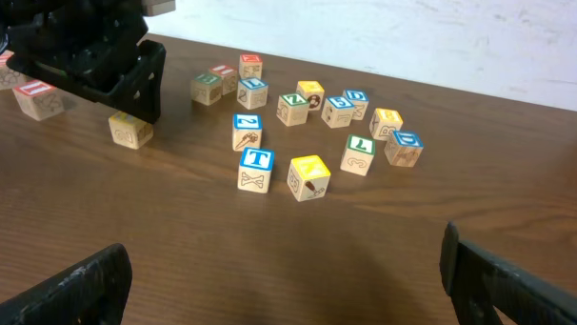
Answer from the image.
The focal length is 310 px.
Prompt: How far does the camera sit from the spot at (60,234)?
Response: About 9.2 in from the camera.

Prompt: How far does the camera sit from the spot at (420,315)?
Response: About 9.0 in from the camera.

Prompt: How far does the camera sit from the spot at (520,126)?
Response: About 19.3 in from the camera.

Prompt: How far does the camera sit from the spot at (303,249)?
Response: About 10.1 in from the camera.

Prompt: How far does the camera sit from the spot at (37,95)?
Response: About 12.4 in from the camera.

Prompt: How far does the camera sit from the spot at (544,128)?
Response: About 19.6 in from the camera.

